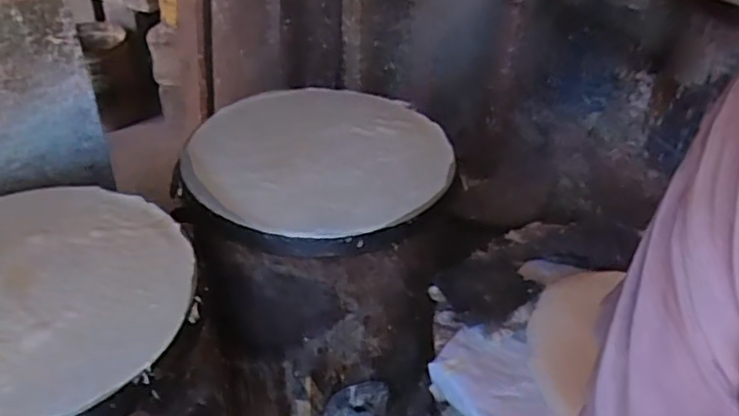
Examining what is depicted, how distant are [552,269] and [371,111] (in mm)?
381

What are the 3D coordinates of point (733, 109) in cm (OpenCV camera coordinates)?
(13.5, -3.6, 25.5)

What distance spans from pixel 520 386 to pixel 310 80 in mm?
1223

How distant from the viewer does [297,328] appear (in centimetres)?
87.5

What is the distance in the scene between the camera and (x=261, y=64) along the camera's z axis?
1.90 m

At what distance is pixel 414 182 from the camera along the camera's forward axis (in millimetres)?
874

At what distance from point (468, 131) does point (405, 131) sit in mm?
1418

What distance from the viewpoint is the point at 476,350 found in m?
0.91

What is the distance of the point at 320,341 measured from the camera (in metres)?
0.91

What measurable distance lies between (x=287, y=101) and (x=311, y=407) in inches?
19.07

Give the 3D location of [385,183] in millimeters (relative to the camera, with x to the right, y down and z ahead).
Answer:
(20, -31, 854)

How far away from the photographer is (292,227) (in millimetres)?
783

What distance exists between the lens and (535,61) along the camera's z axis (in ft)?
6.23

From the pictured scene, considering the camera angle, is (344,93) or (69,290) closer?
(69,290)

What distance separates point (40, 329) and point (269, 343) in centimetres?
34.0

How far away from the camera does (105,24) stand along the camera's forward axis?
237.1 centimetres

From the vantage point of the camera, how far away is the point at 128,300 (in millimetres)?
656

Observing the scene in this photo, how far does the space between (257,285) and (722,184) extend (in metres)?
0.66

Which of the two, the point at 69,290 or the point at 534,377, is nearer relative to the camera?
the point at 69,290

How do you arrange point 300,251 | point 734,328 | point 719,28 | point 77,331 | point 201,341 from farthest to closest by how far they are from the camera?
1. point 719,28
2. point 300,251
3. point 201,341
4. point 77,331
5. point 734,328

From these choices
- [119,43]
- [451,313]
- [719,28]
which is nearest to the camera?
[451,313]

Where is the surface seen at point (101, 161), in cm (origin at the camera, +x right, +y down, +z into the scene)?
(-42.5, -7.3, 101.2)

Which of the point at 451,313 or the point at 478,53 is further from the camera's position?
the point at 478,53
